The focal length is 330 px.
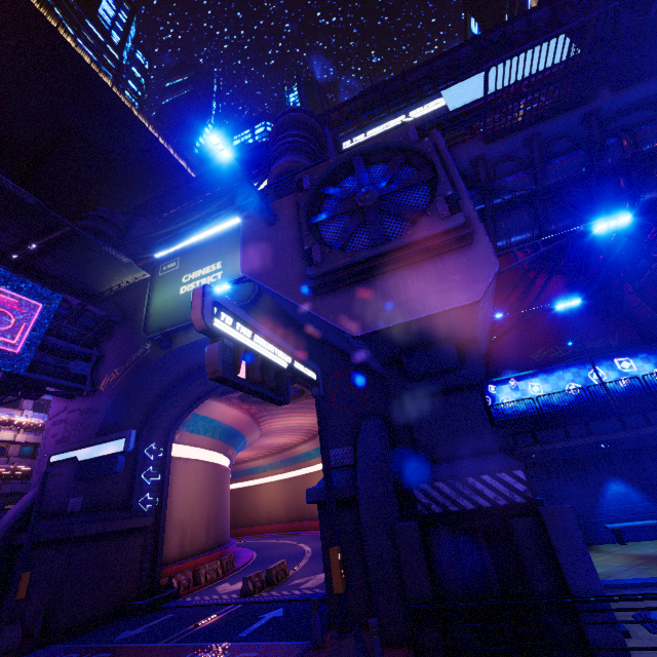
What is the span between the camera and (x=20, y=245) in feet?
49.8

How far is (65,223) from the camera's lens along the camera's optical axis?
14.4 m

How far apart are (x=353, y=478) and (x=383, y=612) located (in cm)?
368

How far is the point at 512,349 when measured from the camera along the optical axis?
26.3m

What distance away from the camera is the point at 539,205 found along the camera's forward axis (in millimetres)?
10492

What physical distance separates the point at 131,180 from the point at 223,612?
83.4 metres

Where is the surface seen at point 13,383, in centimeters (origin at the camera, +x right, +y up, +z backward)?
(-1503, -262, -1570)

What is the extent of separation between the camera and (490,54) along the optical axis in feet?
123

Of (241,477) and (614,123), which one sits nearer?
(614,123)

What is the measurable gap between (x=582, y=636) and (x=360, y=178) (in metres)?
11.7

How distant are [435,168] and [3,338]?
64.6ft

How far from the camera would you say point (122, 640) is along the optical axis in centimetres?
1245

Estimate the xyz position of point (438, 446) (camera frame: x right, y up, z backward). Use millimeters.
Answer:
(3194, -3402, -9508)

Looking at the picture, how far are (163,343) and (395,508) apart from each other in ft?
47.8

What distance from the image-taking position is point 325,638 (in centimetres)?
946

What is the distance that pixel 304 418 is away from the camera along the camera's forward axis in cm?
3675

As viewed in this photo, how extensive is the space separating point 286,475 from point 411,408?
166 ft

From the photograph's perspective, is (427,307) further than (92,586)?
No

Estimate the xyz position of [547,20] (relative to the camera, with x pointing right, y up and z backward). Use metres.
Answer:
(23.52, 33.10, -35.25)

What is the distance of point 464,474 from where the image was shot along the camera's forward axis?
8.78m

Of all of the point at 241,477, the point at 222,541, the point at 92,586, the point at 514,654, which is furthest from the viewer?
the point at 241,477

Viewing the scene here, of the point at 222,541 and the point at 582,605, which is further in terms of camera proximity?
the point at 222,541

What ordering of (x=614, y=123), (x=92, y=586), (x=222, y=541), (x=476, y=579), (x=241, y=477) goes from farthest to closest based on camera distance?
(x=241, y=477), (x=222, y=541), (x=92, y=586), (x=614, y=123), (x=476, y=579)
